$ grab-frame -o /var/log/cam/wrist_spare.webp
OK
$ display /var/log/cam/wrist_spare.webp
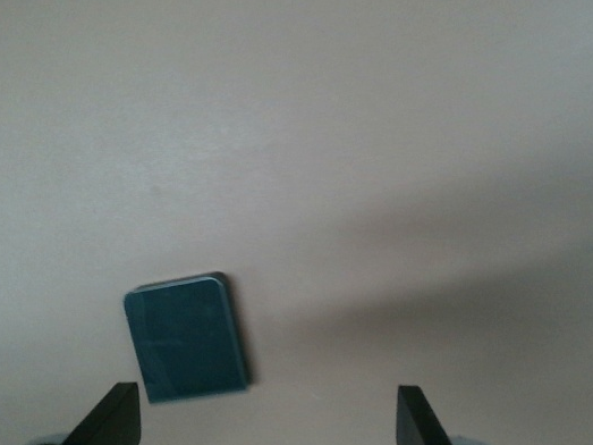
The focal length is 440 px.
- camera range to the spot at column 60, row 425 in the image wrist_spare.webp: 330 mm
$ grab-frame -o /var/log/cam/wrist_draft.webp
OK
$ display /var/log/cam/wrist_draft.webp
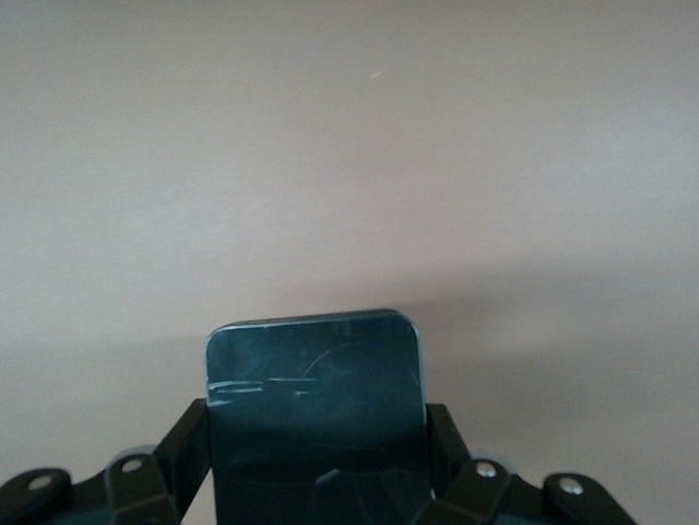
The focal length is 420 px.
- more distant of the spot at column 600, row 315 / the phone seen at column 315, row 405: the spot at column 600, row 315
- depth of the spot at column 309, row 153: 257 mm
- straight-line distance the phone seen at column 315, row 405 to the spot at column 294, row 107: 183 mm
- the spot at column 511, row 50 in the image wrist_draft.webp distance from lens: 256 mm
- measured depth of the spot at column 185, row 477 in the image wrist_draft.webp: 125 mm
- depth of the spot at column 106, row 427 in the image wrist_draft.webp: 258 mm
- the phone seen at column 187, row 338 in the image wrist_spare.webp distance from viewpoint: 297 mm
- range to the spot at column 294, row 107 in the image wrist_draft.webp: 256 mm
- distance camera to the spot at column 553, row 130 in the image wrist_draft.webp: 257 mm
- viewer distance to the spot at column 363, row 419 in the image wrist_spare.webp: 303 mm
